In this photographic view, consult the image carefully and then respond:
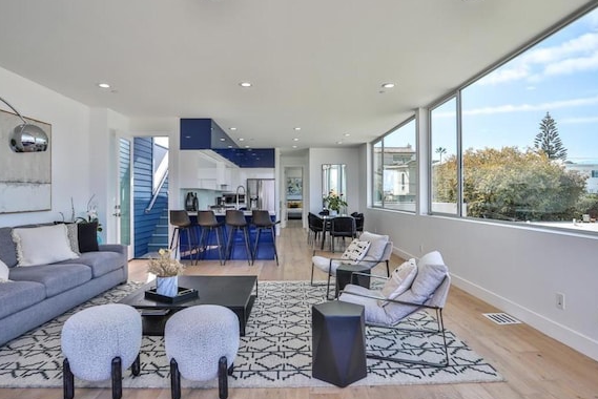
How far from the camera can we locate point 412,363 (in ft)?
8.17

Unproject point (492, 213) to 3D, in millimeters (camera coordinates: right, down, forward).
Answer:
(2318, 171, 4091)

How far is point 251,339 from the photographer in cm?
291

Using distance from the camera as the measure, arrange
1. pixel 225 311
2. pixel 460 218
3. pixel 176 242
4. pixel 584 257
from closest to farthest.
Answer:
pixel 225 311, pixel 584 257, pixel 460 218, pixel 176 242

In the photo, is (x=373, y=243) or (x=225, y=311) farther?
(x=373, y=243)

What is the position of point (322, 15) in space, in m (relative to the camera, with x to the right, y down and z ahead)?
(0.19, -1.52, 2.79)

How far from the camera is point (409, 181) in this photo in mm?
6752

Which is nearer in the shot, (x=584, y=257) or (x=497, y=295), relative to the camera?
(x=584, y=257)

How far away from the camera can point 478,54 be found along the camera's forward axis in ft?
11.9

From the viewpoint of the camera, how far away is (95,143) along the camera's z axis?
18.5ft

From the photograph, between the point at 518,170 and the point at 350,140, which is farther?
the point at 350,140

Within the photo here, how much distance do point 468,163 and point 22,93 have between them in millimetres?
5830

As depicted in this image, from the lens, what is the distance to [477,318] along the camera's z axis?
3.44 m

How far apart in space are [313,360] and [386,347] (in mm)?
801

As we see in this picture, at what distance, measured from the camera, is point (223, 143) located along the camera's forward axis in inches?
304

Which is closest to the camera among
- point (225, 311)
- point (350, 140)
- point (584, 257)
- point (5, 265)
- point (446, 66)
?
point (225, 311)

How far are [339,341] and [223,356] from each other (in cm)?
74

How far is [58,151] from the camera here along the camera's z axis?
193 inches

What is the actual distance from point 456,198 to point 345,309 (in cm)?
331

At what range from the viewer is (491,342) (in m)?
2.88

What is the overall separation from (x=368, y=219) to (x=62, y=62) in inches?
312

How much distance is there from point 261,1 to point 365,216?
8102mm

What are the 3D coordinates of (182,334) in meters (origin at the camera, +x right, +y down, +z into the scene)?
(-0.71, 0.82, 2.02)
